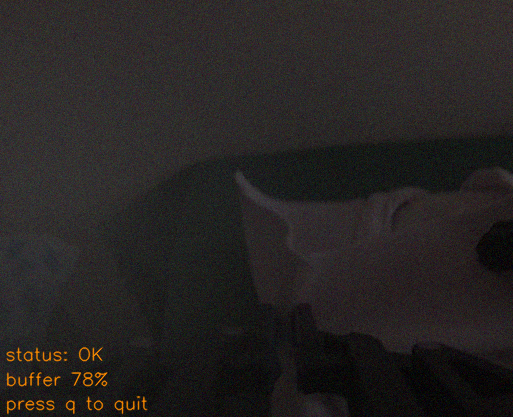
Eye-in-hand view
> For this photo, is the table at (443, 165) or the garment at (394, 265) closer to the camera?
the garment
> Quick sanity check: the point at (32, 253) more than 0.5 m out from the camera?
no
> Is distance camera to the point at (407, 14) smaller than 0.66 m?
yes
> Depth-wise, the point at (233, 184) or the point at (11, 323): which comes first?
the point at (11, 323)
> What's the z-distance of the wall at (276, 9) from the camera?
0.282 m
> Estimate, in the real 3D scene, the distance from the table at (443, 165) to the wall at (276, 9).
0.181 m
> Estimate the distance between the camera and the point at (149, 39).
0.292 m
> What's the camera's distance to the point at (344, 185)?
0.304 m
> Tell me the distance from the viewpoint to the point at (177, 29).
0.289 m
